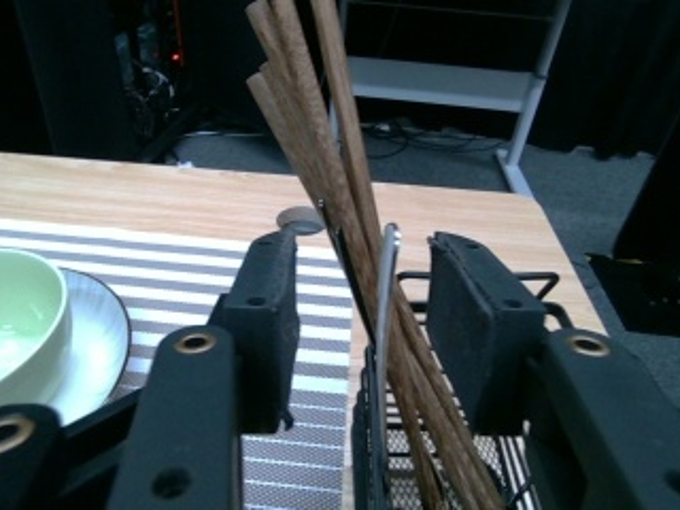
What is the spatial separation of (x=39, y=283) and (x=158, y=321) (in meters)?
0.085

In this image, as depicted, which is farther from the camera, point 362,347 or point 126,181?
point 126,181

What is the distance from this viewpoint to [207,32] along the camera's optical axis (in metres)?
1.775

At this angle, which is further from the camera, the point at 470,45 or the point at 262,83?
the point at 470,45

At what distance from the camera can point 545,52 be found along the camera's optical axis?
5.305 ft

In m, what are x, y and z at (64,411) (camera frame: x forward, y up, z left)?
(0.269, -0.093, 0.164)

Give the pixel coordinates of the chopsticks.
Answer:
(334, 181)

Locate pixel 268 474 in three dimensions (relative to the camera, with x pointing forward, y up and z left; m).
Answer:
(0.257, -0.124, 0.040)

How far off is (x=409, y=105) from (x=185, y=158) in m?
1.035

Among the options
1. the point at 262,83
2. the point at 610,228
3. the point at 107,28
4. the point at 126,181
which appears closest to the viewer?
the point at 262,83

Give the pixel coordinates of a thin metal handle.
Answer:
(387, 287)

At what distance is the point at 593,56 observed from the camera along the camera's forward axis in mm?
1836

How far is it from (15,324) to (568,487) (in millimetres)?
328

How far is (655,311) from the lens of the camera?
50.73 inches

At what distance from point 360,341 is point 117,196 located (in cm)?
29.7

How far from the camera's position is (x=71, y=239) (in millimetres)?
405

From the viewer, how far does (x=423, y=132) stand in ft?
7.052

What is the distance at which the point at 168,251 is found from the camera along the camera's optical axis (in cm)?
40.1

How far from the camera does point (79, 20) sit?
4.200 ft
